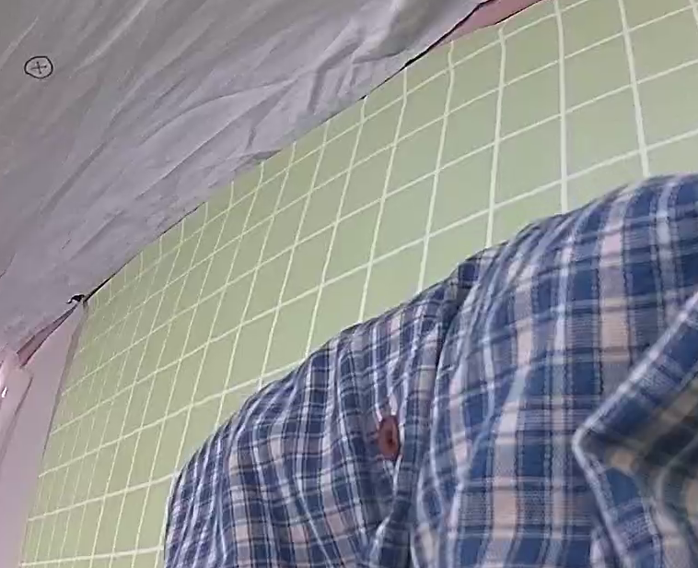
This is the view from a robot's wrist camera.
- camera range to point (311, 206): 17.6 in
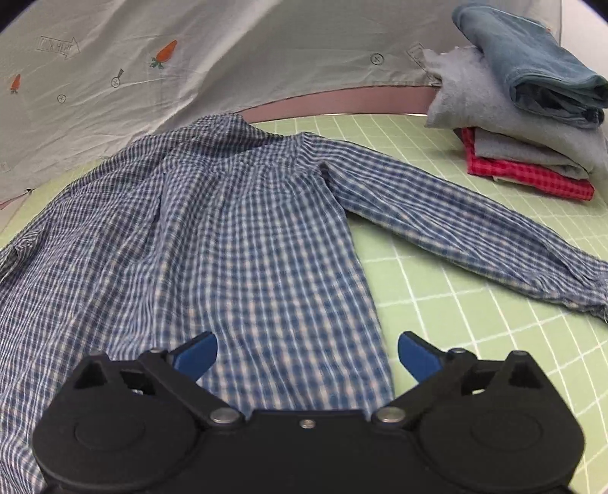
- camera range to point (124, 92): 17.1 in
